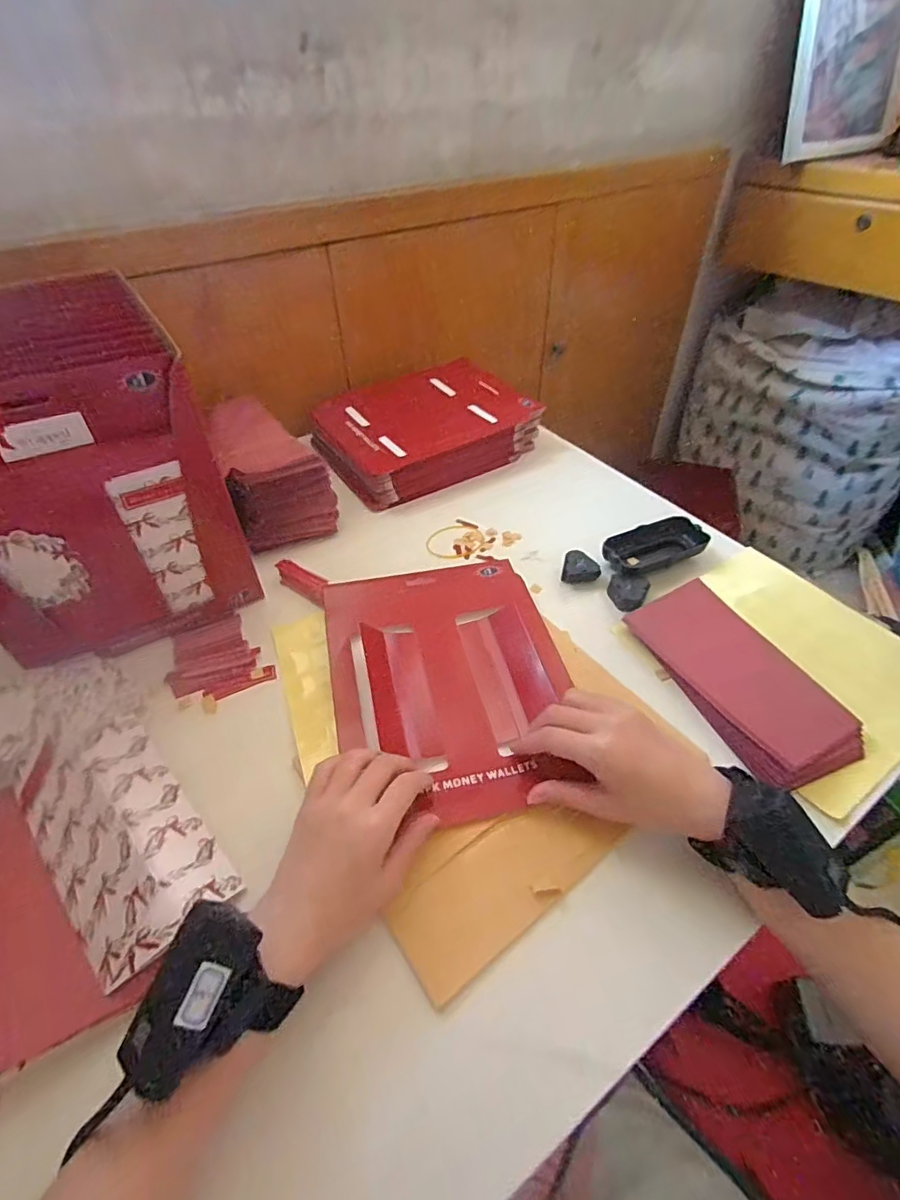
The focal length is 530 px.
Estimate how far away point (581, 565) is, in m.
0.55
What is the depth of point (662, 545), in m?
0.55
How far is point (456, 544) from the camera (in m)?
0.60
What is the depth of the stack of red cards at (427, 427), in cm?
72.5
